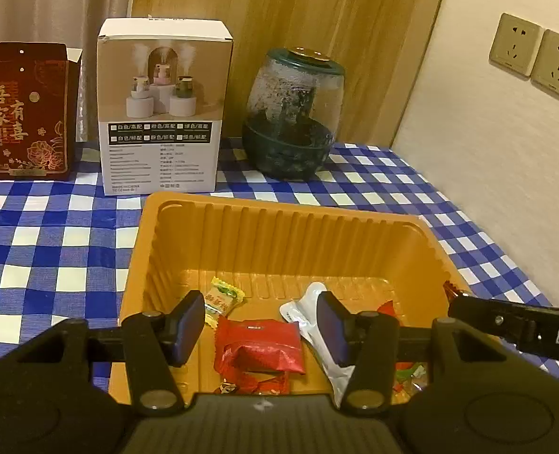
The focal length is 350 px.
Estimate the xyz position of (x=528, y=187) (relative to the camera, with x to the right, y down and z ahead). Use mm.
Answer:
(371, -53, 427)

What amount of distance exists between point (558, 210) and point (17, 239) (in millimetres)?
659

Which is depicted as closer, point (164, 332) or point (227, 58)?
point (164, 332)

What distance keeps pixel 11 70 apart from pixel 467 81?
0.650 metres

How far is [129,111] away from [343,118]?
1.298ft

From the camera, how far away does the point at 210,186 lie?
1.350ft

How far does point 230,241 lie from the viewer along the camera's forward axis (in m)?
0.312

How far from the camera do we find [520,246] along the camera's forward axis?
44.6 cm

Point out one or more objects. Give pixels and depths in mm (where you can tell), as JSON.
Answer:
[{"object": "red tin", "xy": [28, 112], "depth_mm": 297}, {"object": "green-lidded glass jar", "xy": [293, 116]}, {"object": "white sachet", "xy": [305, 311], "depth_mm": 280}, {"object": "orange plastic tray", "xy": [272, 209], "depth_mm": 309}, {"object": "red packet", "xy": [257, 346], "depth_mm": 237}, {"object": "yellow-green candy", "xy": [224, 296], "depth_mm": 286}]

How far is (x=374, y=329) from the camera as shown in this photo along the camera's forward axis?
9.2 centimetres

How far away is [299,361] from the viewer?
0.773 ft

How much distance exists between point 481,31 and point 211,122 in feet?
1.548

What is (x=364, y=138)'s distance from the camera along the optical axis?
64.9cm

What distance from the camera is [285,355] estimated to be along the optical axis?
0.772ft

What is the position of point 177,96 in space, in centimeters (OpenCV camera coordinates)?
(-10.2, -13.0, 32.7)

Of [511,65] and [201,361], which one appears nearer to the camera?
[201,361]

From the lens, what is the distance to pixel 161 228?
0.901ft

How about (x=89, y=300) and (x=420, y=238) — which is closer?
(x=89, y=300)
